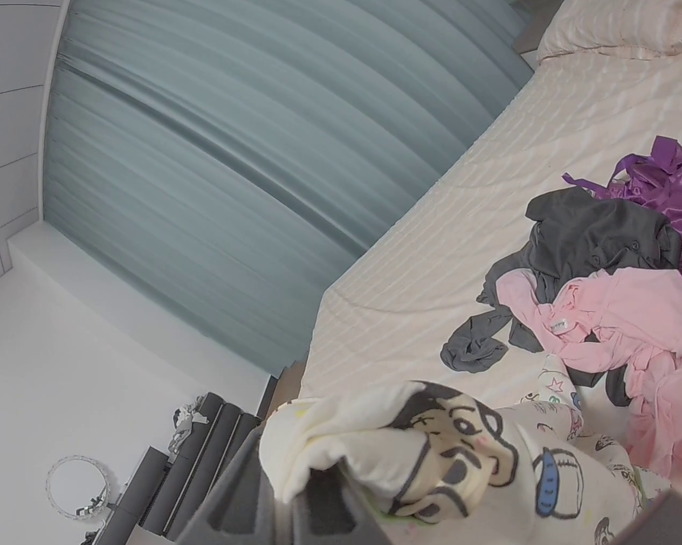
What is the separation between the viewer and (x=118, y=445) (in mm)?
1517

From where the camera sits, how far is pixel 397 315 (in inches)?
34.13

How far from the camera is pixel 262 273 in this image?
1942 millimetres

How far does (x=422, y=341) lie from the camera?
2.305 ft

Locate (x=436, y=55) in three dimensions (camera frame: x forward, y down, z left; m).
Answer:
(1.151, -1.029, -0.509)

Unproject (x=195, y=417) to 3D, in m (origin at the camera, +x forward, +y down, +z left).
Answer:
(1.837, 1.167, 1.104)

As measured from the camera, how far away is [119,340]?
6.091ft

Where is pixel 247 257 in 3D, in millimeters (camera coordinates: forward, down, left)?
(1873, -107, 651)

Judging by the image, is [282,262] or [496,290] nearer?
[496,290]

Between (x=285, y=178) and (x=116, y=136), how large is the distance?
1231mm

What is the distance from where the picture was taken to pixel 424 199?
1226mm

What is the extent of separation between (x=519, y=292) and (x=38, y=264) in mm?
3133

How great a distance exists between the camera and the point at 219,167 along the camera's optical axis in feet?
4.944

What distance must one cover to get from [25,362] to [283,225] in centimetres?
244.9

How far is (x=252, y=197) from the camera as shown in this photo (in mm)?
1619

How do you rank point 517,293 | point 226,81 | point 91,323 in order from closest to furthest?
point 517,293
point 226,81
point 91,323

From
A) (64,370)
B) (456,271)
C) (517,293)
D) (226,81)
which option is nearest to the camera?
(517,293)

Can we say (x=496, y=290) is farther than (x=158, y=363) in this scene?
No

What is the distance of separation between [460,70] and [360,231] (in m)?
1.022

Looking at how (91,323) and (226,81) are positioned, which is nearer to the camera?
(226,81)

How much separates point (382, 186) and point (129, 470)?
273.9cm

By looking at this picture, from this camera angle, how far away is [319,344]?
1.219 m

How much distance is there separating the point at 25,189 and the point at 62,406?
6.364ft
